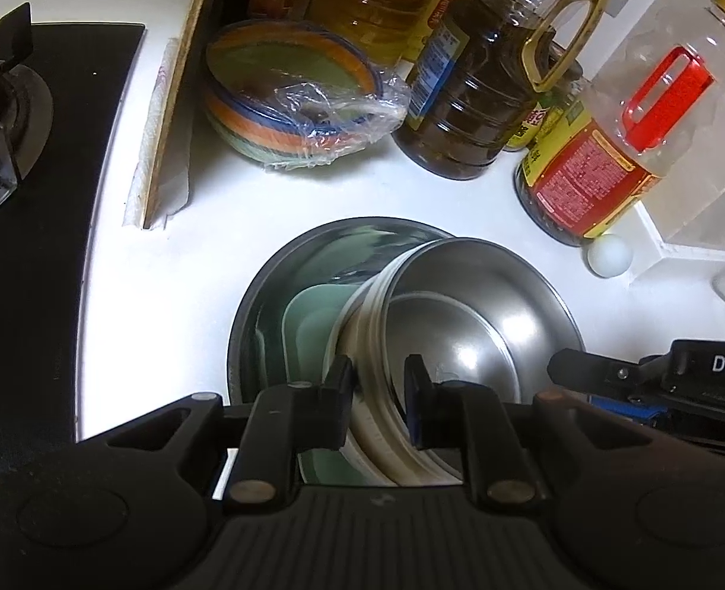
What distance is the white egg seen at [610, 256] from the camera at?
It's 382 mm away.

What distance is the white countertop seen at [168, 286] from the camera at?
It's 250 mm away.

What distance is the wide steel basin seen at [298, 262] from the camera at?
It's 254 mm away.

